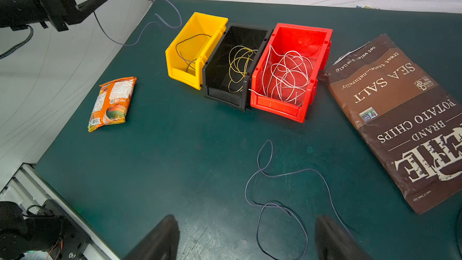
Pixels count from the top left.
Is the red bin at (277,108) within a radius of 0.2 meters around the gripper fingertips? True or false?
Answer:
False.
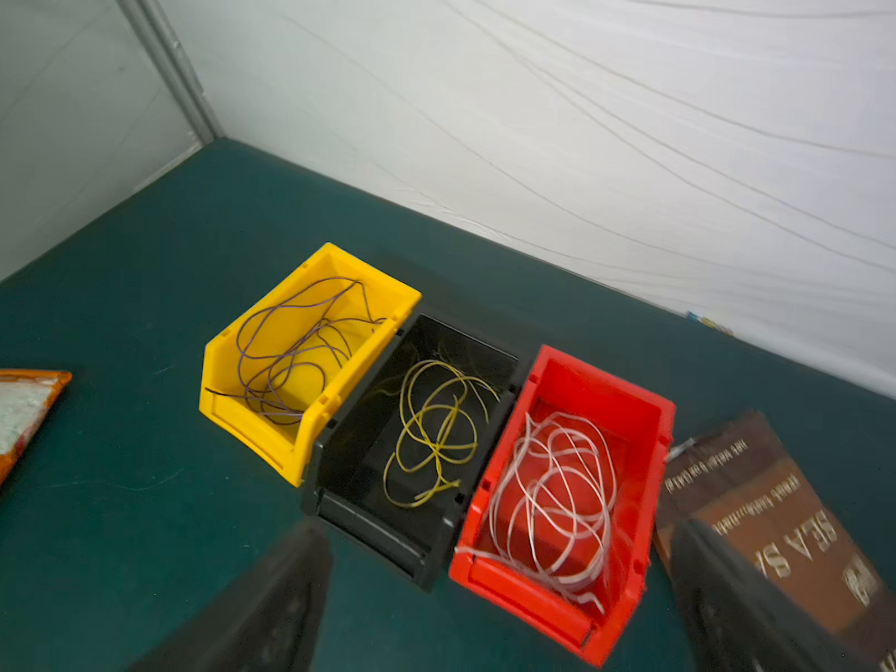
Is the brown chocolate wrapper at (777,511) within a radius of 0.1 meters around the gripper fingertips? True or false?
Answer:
False.
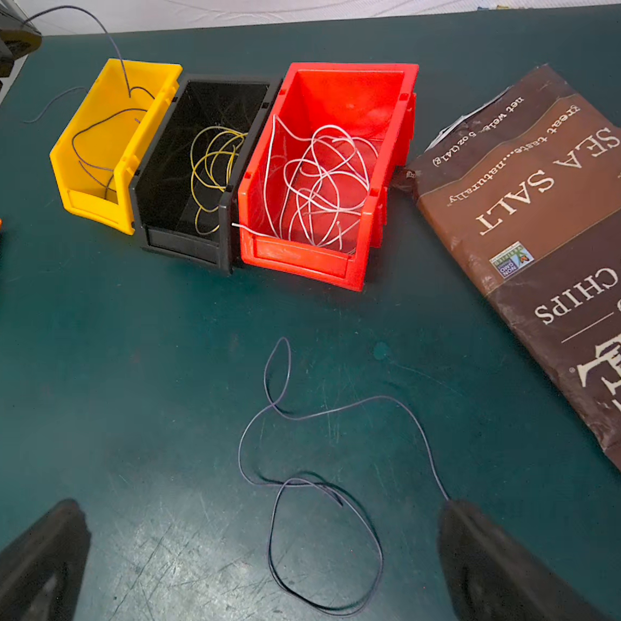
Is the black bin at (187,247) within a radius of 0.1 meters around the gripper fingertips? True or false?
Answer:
False.
